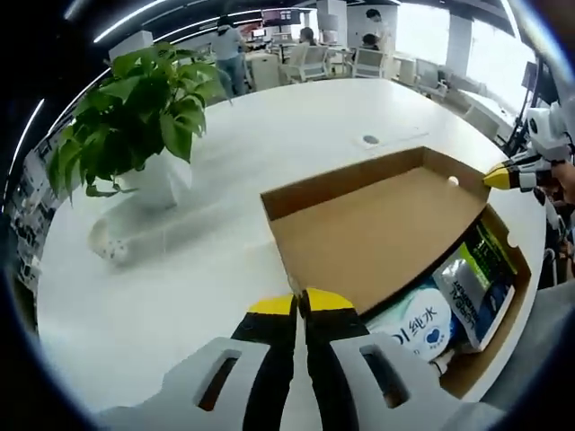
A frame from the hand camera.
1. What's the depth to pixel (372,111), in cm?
53.7 cm.
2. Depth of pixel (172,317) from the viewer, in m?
0.201 m.
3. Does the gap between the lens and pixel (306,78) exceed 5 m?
No.
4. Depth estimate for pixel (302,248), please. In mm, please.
195 mm.
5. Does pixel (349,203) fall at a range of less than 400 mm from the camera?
Yes.
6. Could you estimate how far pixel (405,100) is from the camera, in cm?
64.2 cm.
